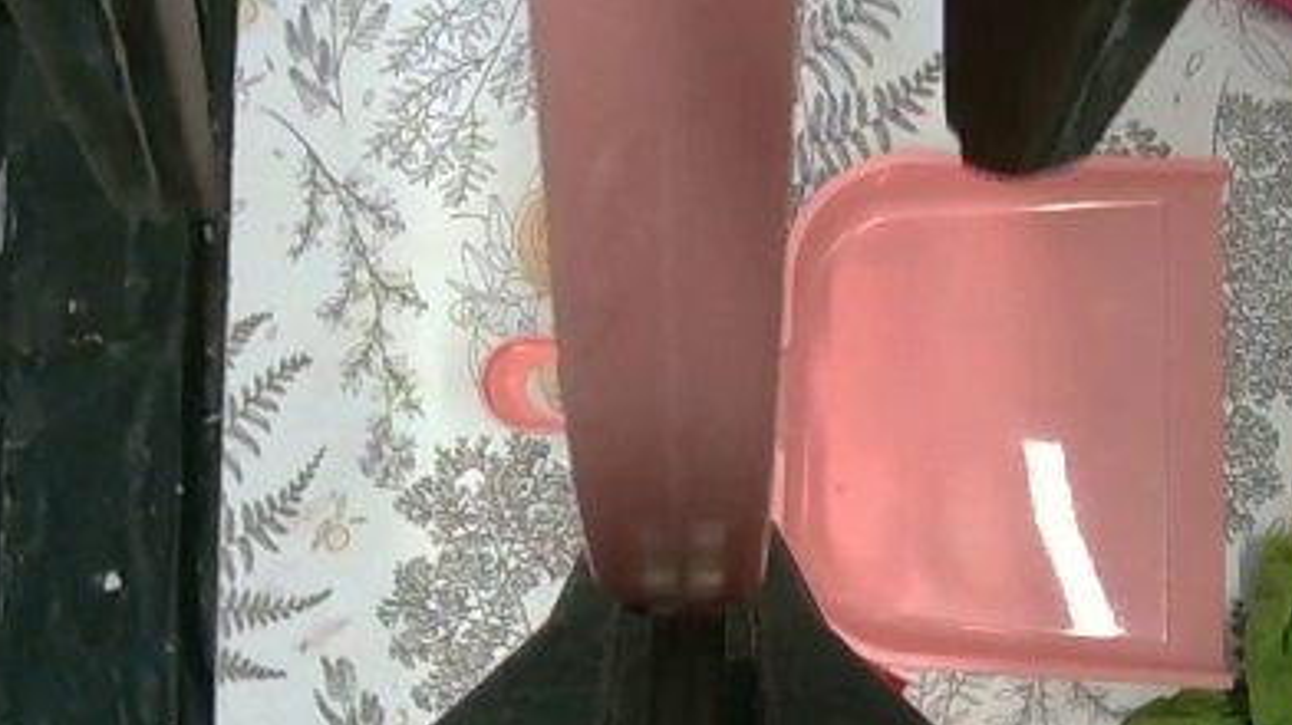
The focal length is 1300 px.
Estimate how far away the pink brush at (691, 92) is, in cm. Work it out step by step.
Physical span ~ 1.4 cm
Edges: (538, 92), (792, 92)
Span in the image = 792 - 538 = 254 px
Distance = focal length * physical span / span in the image = 1300 * 1.4 / 254 = 7.2 cm
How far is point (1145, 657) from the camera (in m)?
0.351
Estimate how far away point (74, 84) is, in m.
0.069
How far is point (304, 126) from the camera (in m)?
0.411
